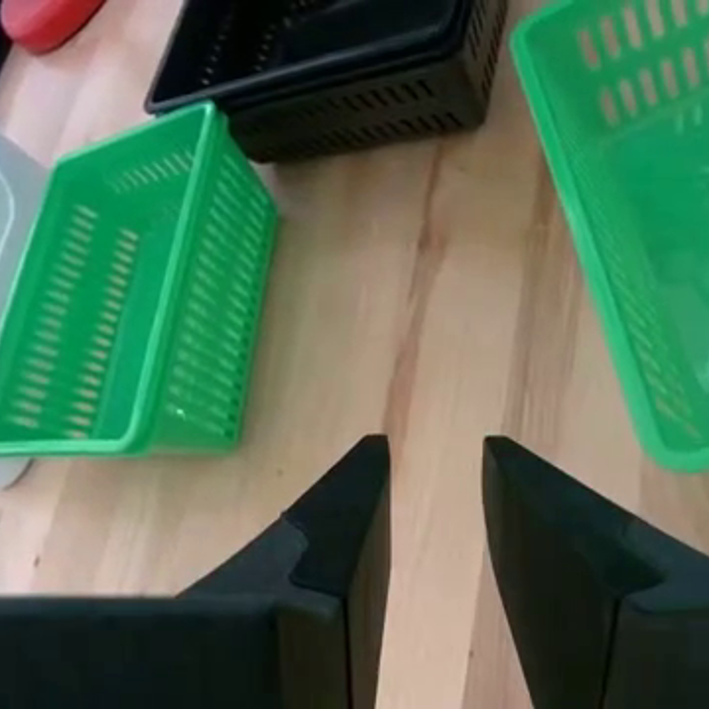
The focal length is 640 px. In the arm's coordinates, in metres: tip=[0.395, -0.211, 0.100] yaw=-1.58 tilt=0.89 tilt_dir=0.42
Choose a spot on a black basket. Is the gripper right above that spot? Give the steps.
Black basket: at (347, 75)
Going straight down, the gripper lands at: (574, 557)
Gap right in the picture: about -0.055 m
Gap up in the picture: about 0.185 m
Picture right, in the arm's axes = (cos(yaw), sin(yaw)) = (cos(-1.58), sin(-1.58)) = (-0.009, -1.000)
Picture up, in the arm's axes = (-sin(yaw), cos(yaw)) = (1.000, -0.009)
Move = gap right * picture right + gap up * picture up = -0.055 * (-0.009, -1.000) + 0.185 * (1.000, -0.009) = (0.185, 0.053) m
Goal = tip + move = (0.395, -0.211) + (0.185, 0.053) = (0.580, -0.158) m
Distance to move = sqrt(0.185^2 + 0.053^2) = 0.192 m
Lined up (within 0.02 m)? 0.192 >= 0.02, so no
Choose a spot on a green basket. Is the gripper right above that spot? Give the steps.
Green basket: at (125, 345)
Going straight down, the gripper lands at: (574, 557)
Gap right in the picture: about -0.218 m
Gap up in the picture: about 0.122 m
Picture right, in the arm's axes = (cos(yaw), sin(yaw)) = (cos(-1.58), sin(-1.58)) = (-0.009, -1.000)
Picture up, in the arm's axes = (-sin(yaw), cos(yaw)) = (1.000, -0.009)
Move = gap right * picture right + gap up * picture up = -0.218 * (-0.009, -1.000) + 0.122 * (1.000, -0.009) = (0.124, 0.217) m
Goal = tip + move = (0.395, -0.211) + (0.124, 0.217) = (0.519, 0.006) m
Distance to move = sqrt(0.124^2 + 0.217^2) = 0.250 m
Lined up (within 0.02 m)? 0.250 >= 0.02, so no
